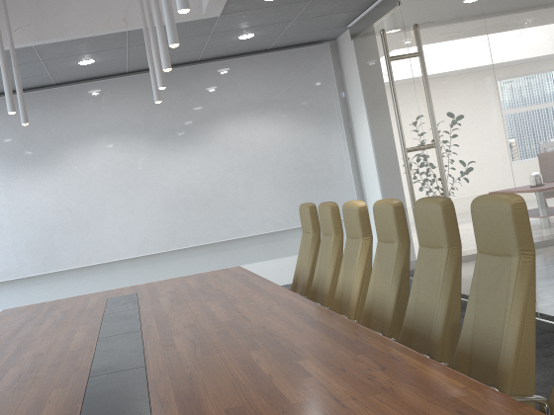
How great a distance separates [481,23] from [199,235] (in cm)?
552

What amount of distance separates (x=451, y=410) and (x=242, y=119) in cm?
984

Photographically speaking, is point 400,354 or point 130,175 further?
point 130,175

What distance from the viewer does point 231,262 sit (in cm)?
1233

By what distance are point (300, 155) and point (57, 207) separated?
342 cm

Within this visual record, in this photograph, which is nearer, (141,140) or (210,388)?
(210,388)

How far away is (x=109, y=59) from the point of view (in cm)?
1070

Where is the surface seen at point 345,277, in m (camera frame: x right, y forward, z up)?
(0.48, 6.31, -0.49)

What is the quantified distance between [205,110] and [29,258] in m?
3.14

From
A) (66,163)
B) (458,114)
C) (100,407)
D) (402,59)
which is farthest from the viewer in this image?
(66,163)

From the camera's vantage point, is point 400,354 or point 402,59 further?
point 402,59

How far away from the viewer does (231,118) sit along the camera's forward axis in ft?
39.8

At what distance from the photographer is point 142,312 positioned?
19.9 feet

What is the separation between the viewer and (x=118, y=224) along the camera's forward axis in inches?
467

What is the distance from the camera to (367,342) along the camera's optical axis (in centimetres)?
371

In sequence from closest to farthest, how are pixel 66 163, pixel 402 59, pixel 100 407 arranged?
pixel 100 407, pixel 402 59, pixel 66 163

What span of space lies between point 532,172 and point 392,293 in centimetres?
268

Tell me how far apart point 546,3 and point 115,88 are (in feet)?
22.0

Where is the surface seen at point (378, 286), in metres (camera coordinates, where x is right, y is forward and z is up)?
(0.62, 5.51, -0.49)

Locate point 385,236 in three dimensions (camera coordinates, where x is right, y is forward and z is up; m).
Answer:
(0.66, 5.43, -0.18)

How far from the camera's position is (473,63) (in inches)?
318

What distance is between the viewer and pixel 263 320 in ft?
15.7

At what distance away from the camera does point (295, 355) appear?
12.1 feet
